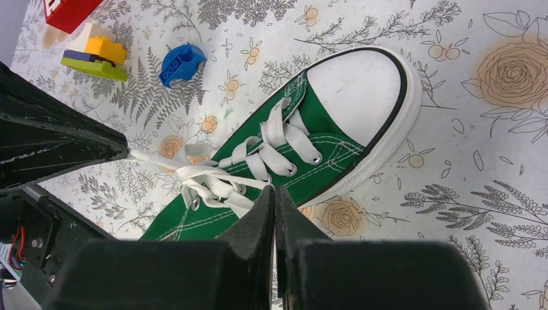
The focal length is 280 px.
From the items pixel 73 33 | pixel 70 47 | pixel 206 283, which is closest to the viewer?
pixel 206 283

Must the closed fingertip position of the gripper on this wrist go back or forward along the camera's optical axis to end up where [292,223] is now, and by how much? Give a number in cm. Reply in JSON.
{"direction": "back", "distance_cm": 5.6}

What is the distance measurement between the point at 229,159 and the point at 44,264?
364 mm

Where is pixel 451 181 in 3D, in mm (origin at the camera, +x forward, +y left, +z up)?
(178, -112, -15)

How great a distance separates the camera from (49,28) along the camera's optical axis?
0.46 metres

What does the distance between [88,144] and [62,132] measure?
18 mm

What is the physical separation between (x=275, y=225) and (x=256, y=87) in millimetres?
180

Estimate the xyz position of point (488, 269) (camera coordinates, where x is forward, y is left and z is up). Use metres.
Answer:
(0.164, -0.126, -0.066)

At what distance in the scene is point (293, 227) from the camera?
0.09 meters

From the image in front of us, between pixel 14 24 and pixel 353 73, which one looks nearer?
pixel 353 73

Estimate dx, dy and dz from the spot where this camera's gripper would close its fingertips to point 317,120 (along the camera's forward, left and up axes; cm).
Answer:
(2.8, -2.7, 4.2)

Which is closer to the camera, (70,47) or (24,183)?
(24,183)

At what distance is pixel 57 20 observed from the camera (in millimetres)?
399

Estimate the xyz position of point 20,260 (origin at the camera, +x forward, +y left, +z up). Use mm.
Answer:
(399, 369, -148)

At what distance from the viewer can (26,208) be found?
401mm

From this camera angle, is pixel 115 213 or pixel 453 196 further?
pixel 115 213

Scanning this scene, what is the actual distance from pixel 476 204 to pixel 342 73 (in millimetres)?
116

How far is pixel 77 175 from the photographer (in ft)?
1.21

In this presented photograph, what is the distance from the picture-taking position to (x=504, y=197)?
0.17 metres

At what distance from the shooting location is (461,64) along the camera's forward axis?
0.18 meters

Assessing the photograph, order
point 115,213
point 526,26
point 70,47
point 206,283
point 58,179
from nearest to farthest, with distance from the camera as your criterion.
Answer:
point 206,283
point 526,26
point 115,213
point 70,47
point 58,179

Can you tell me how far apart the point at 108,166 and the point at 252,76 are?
0.718 feet

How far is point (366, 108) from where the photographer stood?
6.56 inches

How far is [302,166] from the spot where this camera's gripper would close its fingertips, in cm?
3.4

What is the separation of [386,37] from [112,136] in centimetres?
21.7

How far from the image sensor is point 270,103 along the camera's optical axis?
21.4 centimetres

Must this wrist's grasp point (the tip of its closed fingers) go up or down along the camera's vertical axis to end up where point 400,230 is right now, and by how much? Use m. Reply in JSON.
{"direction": "down", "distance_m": 0.031}
